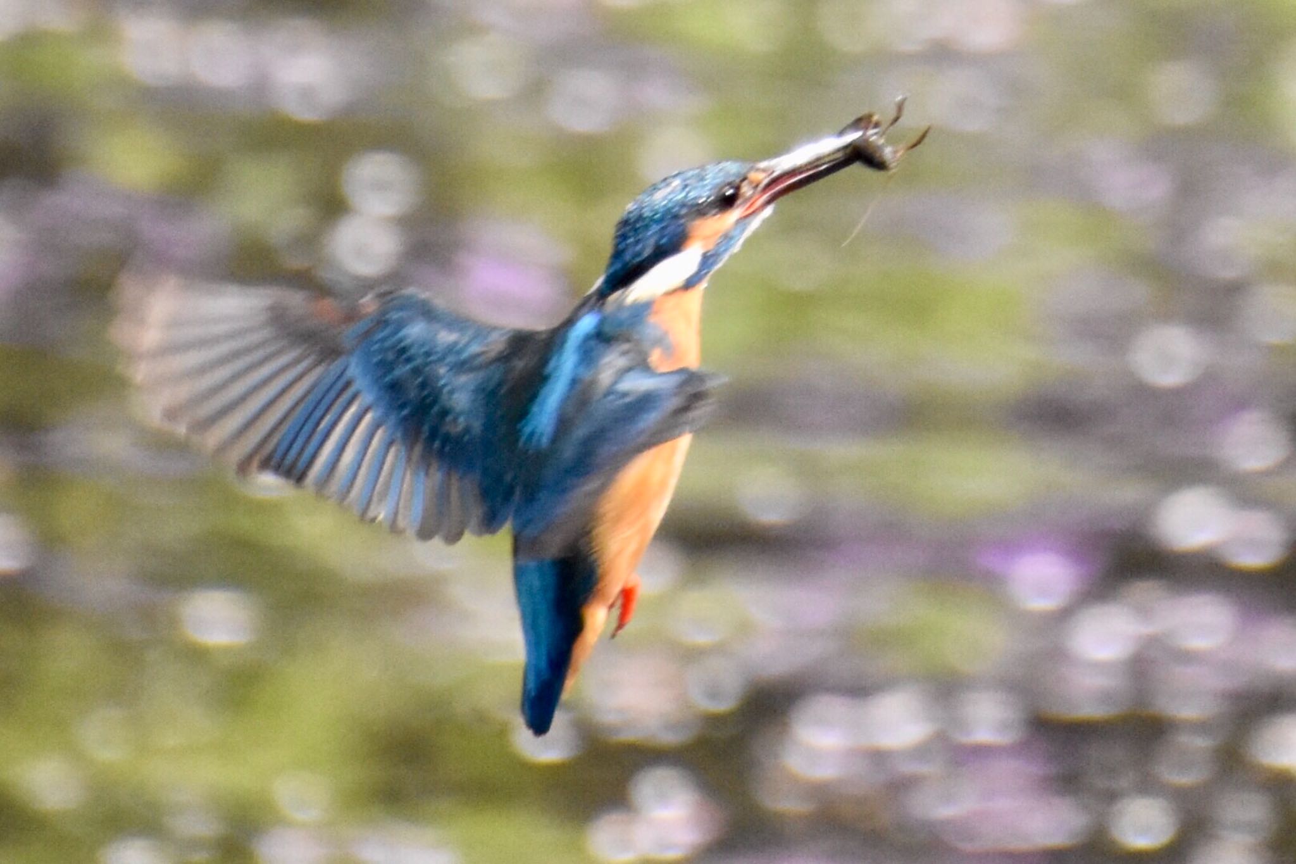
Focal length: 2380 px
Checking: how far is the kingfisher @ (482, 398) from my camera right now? 47.7 centimeters
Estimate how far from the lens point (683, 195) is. 42.6 centimeters
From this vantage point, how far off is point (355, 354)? 50.0 centimeters
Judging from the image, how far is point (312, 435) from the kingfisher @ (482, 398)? 3.9 centimeters
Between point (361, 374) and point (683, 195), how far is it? 10.4 centimeters
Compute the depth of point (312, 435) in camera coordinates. 49.0 centimeters
